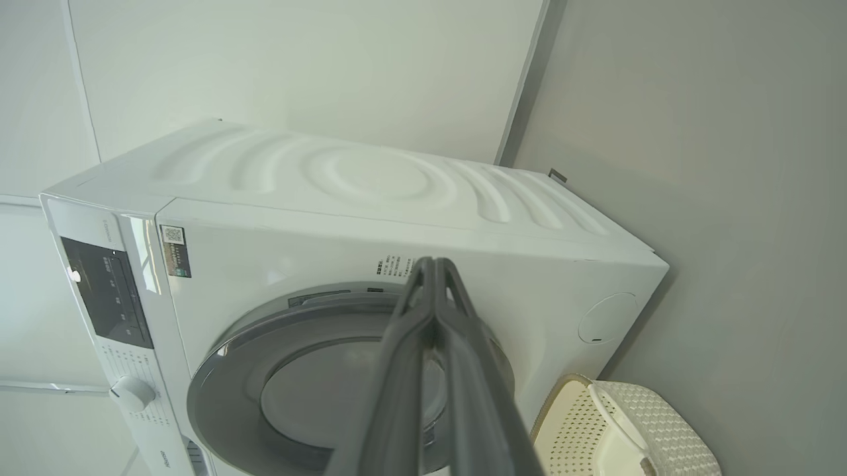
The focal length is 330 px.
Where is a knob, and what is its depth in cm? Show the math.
Pixel: (130, 392)
Edge pixels: (117, 381), (146, 405)
Size in the image = √((146 - 117)² + (405 - 381)²) = 38 px
Physical size ≈ 4.9 cm
Depth = focal length · physical size / size in the image = 330 · 4.9 / 38 = 42.6 cm
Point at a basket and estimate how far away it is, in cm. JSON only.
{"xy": [627, 437], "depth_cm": 40.3}
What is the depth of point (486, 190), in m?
0.612
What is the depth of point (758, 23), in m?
0.399
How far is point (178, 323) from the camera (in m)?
0.369
